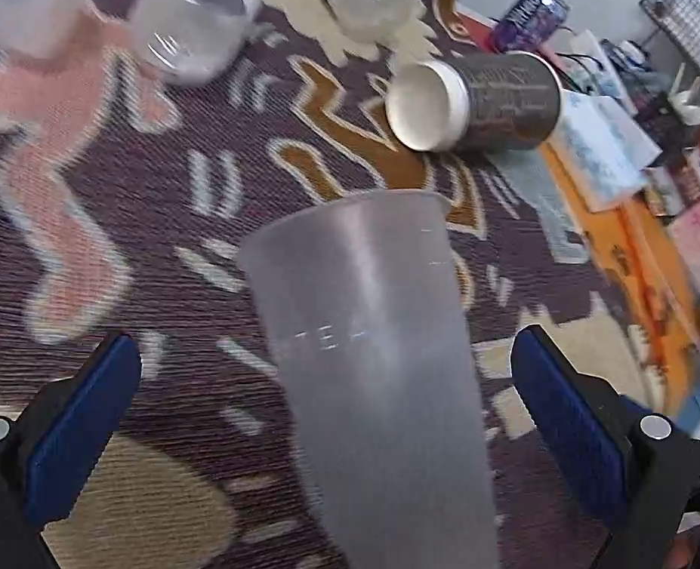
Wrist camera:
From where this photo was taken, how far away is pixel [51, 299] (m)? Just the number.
0.154
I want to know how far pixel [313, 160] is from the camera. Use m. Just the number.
0.263
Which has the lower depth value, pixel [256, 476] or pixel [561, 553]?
pixel [256, 476]
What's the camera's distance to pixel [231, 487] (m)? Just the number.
0.165
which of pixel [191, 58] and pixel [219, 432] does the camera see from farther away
pixel [191, 58]
